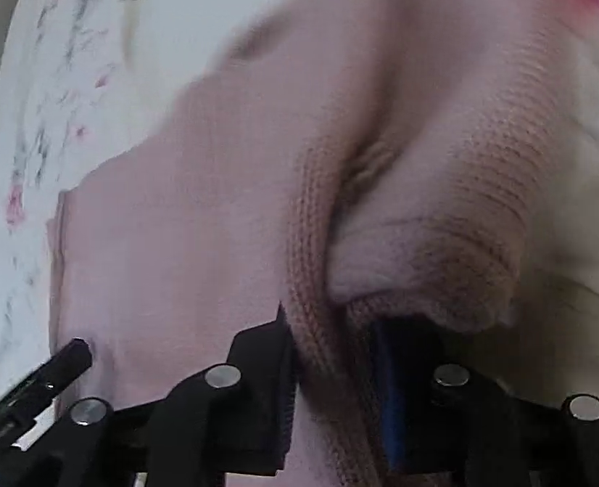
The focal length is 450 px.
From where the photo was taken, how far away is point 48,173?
1.675 feet

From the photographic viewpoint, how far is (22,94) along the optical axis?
27.64 inches

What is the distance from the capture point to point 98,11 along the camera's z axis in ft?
1.574

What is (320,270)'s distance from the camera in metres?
0.111

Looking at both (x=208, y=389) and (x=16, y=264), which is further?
(x=16, y=264)

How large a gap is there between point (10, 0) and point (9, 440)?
187.4 centimetres

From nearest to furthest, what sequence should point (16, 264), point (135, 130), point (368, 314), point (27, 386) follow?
point (368, 314)
point (27, 386)
point (135, 130)
point (16, 264)

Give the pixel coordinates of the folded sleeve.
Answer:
[449, 190]

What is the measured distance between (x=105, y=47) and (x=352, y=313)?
0.467 m

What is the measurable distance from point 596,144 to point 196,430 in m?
0.123

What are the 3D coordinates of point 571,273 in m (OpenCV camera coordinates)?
(0.076, 0.011, 0.109)

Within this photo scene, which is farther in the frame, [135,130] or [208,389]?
[135,130]

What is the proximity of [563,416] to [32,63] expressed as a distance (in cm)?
91.6

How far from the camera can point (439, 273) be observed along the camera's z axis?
8.9 centimetres

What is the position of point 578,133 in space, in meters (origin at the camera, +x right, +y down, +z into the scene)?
(0.081, -0.030, 0.109)

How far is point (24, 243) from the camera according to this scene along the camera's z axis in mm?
557

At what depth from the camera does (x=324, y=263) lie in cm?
11.2

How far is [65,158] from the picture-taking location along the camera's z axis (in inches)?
18.54
